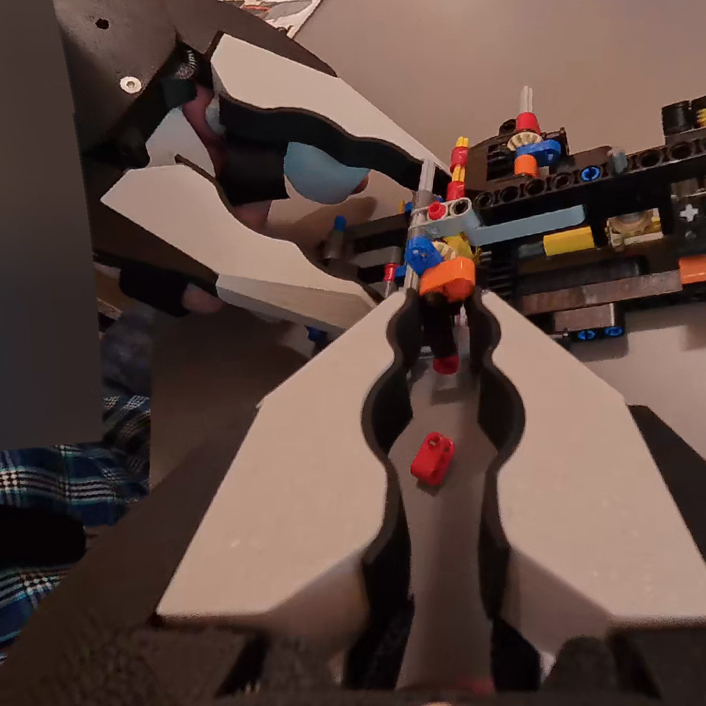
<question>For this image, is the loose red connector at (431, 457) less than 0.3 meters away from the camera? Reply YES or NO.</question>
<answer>YES</answer>
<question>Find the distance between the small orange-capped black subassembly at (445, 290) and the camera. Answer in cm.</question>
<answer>Looks like 14.0 centimeters.</answer>
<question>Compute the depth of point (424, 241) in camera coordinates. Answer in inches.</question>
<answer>That's 5.8 inches.</answer>
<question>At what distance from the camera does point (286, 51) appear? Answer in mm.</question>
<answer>Maybe 204 millimeters.</answer>
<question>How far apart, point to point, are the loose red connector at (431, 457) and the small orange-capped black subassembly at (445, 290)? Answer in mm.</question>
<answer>About 56 millimeters apart.</answer>
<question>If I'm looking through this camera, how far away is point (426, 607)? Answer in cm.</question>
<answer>Looks like 15.9 centimeters.</answer>
